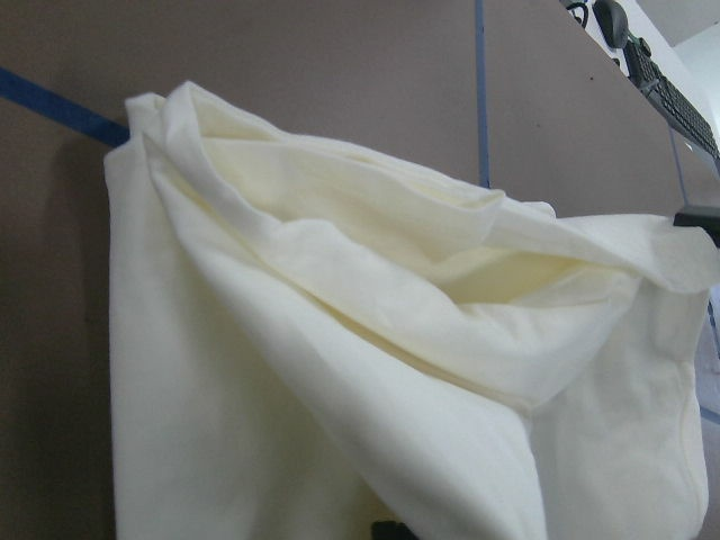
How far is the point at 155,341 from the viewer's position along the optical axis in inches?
5.59

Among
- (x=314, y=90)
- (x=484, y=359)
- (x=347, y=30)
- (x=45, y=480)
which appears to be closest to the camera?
(x=45, y=480)

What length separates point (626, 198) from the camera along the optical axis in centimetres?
46.9

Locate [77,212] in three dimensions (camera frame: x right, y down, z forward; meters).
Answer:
(-0.087, -0.019, 0.161)

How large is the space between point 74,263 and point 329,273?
0.08 metres

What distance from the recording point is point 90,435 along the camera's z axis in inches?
5.83

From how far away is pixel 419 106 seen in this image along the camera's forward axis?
0.963 feet

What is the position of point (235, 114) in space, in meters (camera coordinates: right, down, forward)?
(-0.042, -0.054, 0.176)

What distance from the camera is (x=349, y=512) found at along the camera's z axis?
0.17 metres

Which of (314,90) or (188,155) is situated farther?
(314,90)

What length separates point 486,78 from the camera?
35.3 cm

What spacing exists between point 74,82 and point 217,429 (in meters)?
0.12

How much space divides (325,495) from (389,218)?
0.10 m

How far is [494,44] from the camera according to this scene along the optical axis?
373 millimetres

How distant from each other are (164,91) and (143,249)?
0.07 metres

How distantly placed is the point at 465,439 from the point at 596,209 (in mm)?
333

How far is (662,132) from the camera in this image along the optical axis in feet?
1.99

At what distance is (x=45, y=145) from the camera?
15.9 cm

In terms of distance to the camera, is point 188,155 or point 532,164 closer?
point 188,155

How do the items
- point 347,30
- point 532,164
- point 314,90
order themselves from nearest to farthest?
point 314,90, point 347,30, point 532,164

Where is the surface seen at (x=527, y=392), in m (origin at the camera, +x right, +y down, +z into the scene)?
(0.063, 0.045, 0.198)

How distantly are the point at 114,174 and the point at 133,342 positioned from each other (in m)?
0.05
